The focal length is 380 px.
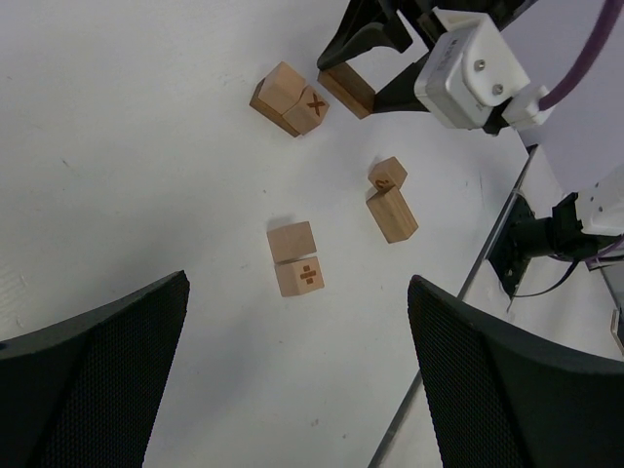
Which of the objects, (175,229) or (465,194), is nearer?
(175,229)

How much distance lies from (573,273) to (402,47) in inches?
31.61

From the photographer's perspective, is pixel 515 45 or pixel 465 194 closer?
pixel 465 194

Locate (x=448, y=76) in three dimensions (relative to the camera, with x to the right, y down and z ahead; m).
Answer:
(0.070, -0.081, 0.191)

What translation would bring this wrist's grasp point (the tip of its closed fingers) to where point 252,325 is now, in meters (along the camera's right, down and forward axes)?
(-0.046, 0.060, 0.186)

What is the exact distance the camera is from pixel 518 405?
0.069 m

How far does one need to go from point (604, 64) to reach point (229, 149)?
71.5 cm

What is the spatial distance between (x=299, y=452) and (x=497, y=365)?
0.316 m

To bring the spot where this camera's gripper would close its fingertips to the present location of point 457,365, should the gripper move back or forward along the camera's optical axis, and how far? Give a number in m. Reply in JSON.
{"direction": "back", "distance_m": 0.051}

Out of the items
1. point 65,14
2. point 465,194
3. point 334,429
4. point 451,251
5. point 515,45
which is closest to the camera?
point 65,14

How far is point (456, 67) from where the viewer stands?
191 millimetres

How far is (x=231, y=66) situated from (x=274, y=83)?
5.8cm

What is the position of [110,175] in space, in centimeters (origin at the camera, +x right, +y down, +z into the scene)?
(-15.1, -4.6, 28.6)

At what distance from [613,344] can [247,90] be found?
101.4 cm

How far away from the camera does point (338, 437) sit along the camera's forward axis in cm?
36.9

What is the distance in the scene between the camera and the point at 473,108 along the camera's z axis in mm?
202

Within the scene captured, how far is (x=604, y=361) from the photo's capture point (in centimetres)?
7.1

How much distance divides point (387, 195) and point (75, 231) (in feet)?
1.009

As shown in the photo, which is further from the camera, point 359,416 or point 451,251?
point 451,251

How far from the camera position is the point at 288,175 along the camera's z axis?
39.0 cm

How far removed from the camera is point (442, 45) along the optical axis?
208 millimetres

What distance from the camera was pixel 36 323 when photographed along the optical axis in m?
0.243

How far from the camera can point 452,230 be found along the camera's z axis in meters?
0.559

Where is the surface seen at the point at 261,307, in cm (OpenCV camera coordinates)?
(-4.4, 6.4, 34.4)

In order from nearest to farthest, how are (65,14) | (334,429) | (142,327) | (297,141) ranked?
(142,327) < (65,14) < (334,429) < (297,141)

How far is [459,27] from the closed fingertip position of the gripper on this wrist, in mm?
167

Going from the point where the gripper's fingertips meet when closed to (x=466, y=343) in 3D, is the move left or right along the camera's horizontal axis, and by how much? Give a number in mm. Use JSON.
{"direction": "right", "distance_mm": 44}
